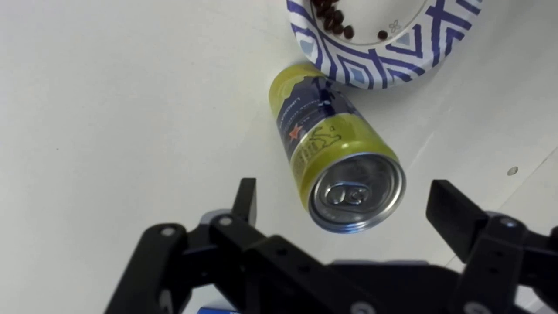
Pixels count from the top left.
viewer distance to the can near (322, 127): 180 mm
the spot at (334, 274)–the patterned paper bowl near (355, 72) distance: 205 mm
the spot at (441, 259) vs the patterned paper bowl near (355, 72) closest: the patterned paper bowl near (355, 72)
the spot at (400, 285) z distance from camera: 87 mm
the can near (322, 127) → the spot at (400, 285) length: 107 mm
